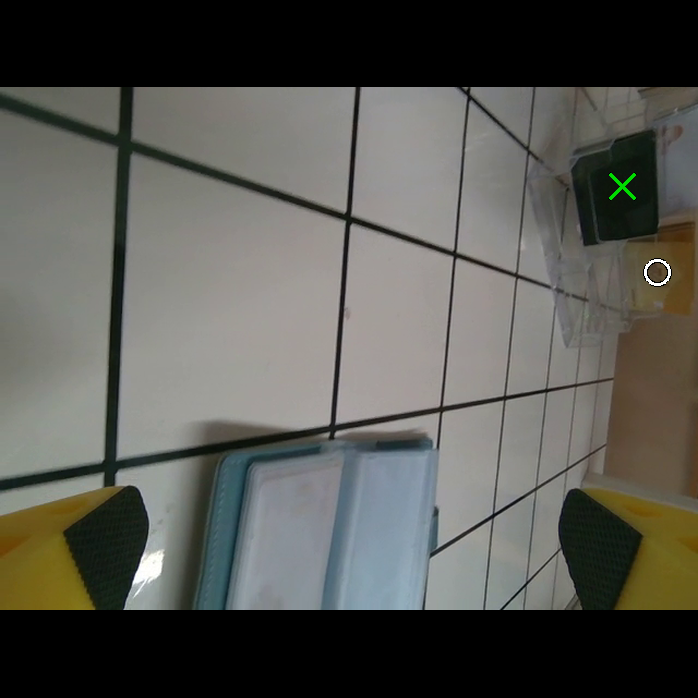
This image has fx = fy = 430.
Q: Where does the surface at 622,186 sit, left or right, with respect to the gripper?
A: right
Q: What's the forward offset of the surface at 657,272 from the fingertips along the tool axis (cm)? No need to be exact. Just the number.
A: 33
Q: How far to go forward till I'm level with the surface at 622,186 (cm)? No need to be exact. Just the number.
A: 30
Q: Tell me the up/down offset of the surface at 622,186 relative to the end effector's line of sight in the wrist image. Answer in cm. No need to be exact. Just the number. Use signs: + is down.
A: -4
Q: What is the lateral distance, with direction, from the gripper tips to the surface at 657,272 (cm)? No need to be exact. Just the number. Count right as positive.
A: 29
